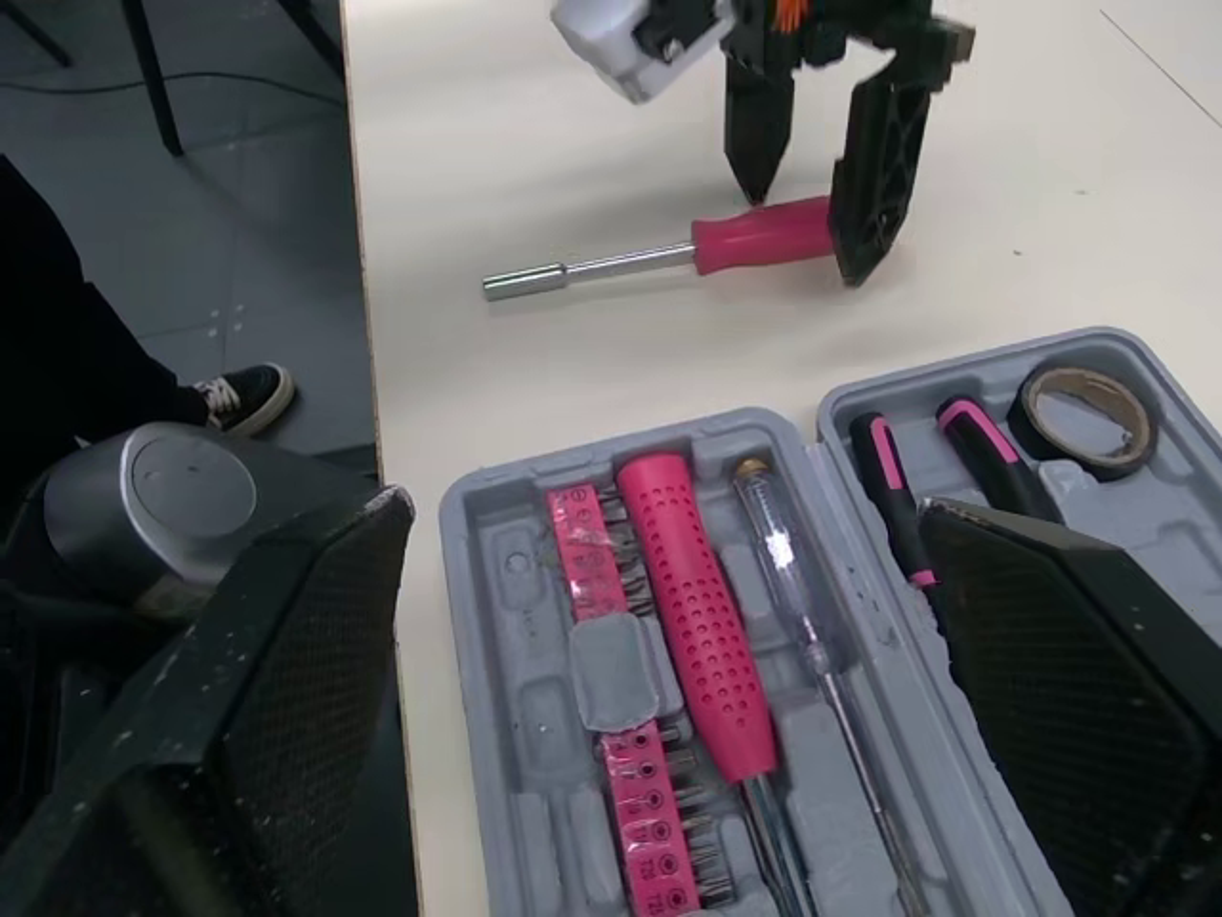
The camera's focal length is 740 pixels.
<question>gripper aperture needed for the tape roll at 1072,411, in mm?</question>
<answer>Approximately 46 millimetres</answer>
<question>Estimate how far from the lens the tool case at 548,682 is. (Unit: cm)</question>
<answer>Approximately 22.3 centimetres</answer>
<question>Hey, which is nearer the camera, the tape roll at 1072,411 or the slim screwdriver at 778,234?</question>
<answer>The tape roll</answer>
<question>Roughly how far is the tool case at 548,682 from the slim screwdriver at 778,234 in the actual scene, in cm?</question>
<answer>Approximately 19.9 centimetres</answer>
